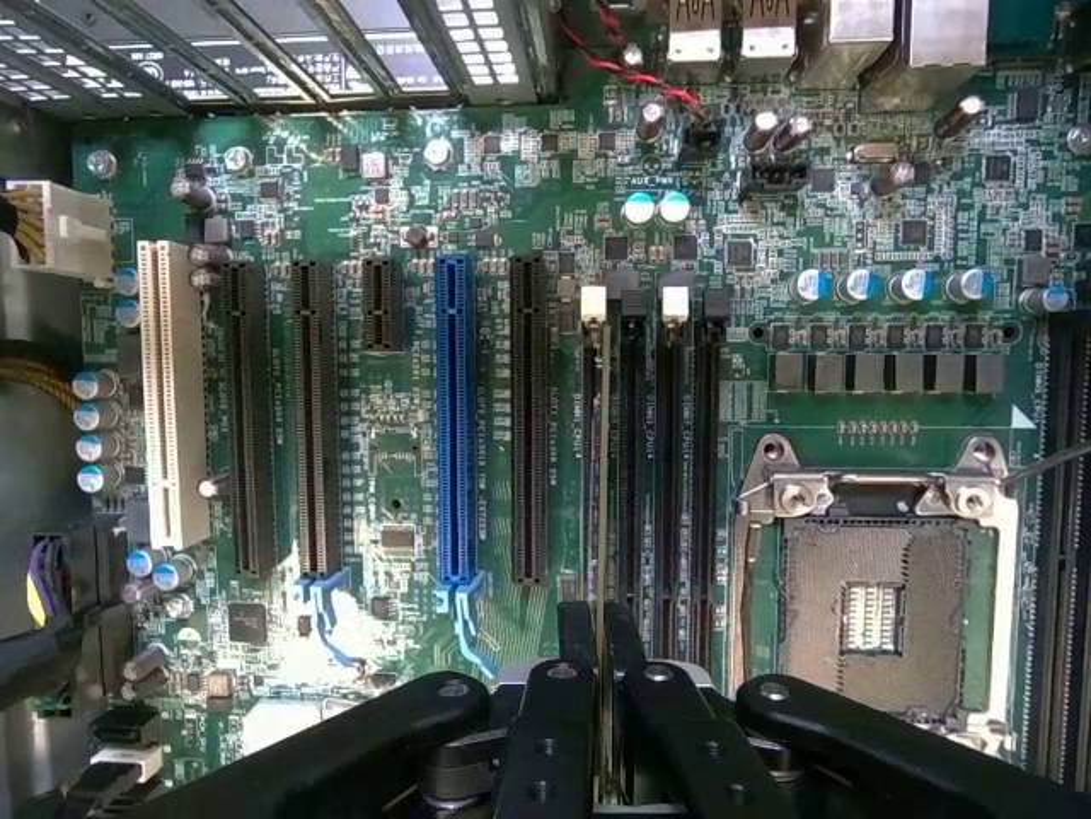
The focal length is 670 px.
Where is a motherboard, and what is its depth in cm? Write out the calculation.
Position in the image: (495, 365)
Edges: (118, 454), (1043, 410)
Span in pixels = √((1043 - 118)² + (454 - 410)²) = 926 px
Actual span ≈ 26.4 cm
Depth = focal length × actual span / span in pixels = 670 × 26.4 / 926 = 19.1 cm
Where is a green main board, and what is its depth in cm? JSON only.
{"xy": [551, 197], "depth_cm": 18.6}
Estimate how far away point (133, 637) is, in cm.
20.6
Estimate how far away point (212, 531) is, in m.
0.201
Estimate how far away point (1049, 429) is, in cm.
17.9
